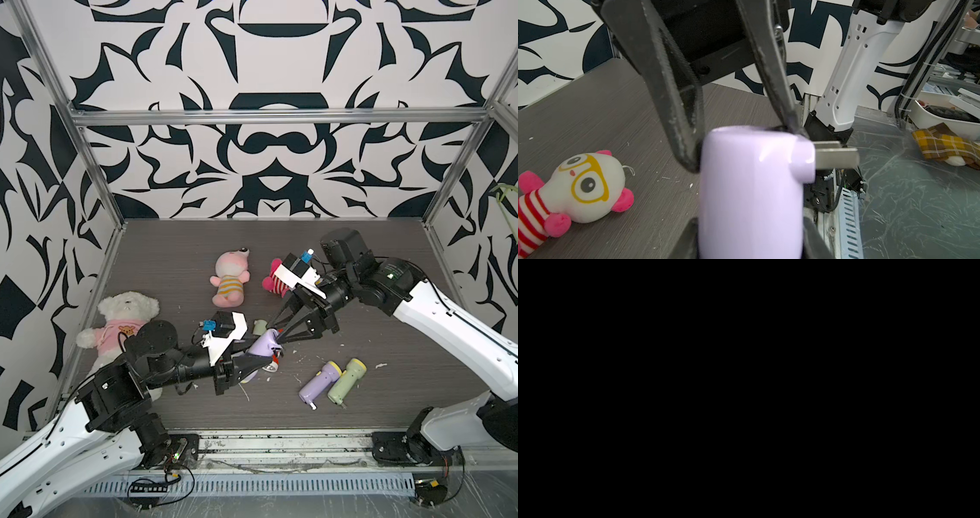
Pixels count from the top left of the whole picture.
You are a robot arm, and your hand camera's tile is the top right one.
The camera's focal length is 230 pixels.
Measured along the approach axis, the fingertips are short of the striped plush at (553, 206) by 0.181 m.
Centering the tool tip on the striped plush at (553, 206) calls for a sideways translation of 0.292 m to the left.
